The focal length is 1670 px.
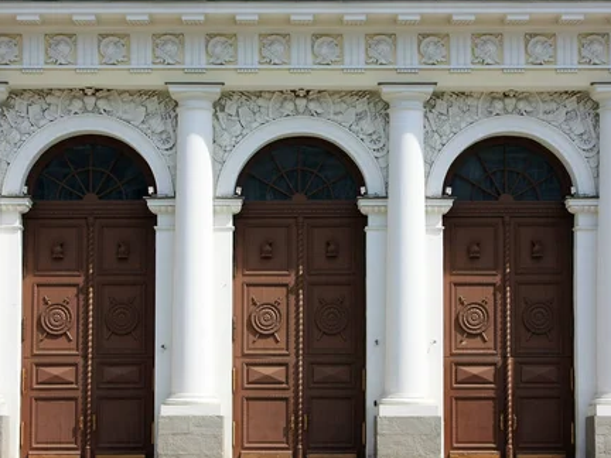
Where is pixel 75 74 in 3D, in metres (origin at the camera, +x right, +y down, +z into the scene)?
(-3.65, -2.46, 26.61)

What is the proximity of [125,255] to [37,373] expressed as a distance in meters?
2.38

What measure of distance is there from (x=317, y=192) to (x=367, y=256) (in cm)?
136

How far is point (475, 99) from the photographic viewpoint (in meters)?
27.2

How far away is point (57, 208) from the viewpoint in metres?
27.2

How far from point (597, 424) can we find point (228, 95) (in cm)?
787

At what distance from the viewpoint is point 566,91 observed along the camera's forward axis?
89.0 ft

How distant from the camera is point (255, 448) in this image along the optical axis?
2693 centimetres

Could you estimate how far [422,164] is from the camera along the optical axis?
26851mm

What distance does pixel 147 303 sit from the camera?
27133mm

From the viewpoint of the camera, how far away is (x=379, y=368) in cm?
2680

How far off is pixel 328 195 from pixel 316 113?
1369 mm

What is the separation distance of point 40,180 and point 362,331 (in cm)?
581

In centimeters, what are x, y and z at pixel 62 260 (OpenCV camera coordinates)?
(-394, 52, 2720)

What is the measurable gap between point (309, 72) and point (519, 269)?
472 centimetres

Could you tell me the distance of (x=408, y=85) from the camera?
87.4 ft

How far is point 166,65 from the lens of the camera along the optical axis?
26.6 meters

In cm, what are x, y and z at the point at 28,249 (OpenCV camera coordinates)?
(-449, 33, 2719)
